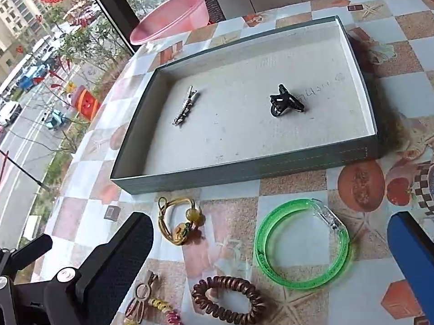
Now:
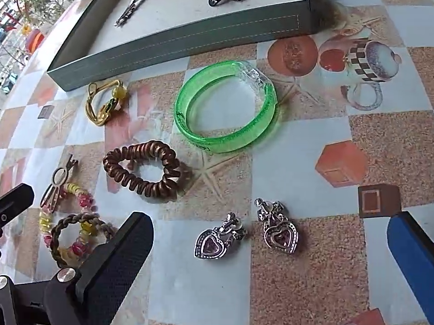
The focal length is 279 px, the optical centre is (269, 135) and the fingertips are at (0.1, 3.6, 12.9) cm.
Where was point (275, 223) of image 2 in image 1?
out of view
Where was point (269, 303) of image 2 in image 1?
out of view
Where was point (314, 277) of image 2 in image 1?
out of view
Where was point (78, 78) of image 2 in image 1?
[144, 188]
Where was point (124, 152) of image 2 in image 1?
[210, 283]
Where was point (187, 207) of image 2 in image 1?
out of view
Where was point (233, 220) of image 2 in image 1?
out of view
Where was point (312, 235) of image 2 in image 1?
out of view
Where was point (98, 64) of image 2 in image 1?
[166, 180]
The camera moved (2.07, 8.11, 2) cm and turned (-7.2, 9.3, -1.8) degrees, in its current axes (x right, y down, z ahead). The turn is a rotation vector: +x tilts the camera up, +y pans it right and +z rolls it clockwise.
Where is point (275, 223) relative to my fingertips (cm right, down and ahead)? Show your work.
Same point in image 1: out of view, so can't triangulate
Depth ≈ 14.7 cm
Right of the camera ≈ 0.3 cm
Down from the camera ≈ 4.8 cm
Offset = (right, down, depth) − fingertips = (0.3, 4.8, 14.7) − (0.1, 3.6, 12.9) = (0.2, 1.2, 1.8) cm
Between the fingers? maybe
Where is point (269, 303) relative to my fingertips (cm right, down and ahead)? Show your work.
Same point in image 1: out of view, so can't triangulate
Depth ≈ 12.9 cm
Right of the camera ≈ 0.0 cm
Down from the camera ≈ 8.9 cm
Offset = (right, down, depth) − fingertips = (0.0, 8.9, 12.9) − (0.1, 3.6, 12.9) = (-0.1, 5.3, 0.0) cm
Between the fingers? no
